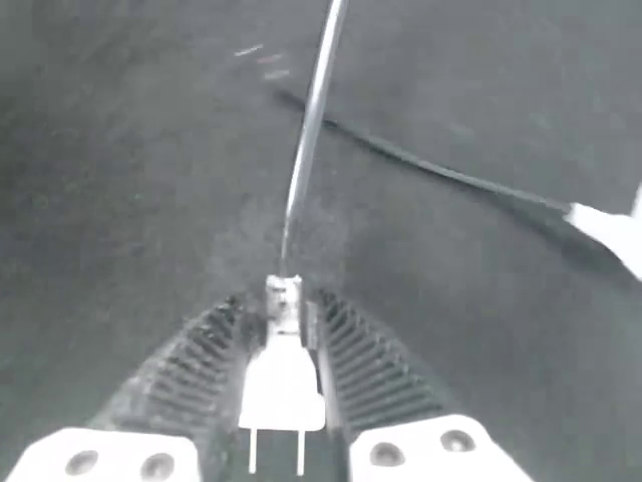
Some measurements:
> Which is the more faraway one, point (543, 191) or point (158, 402)?
Point (543, 191).
> What's the camera's distance to point (65, 457) (inches)?
Around 2.8 inches.
> For this image, is the camera closer to point (92, 161) or not, when compared with point (60, 452)? (Y/N)
N.
> is point (314, 457) nearer to camera compared to point (114, 456)
(Y/N)
N.
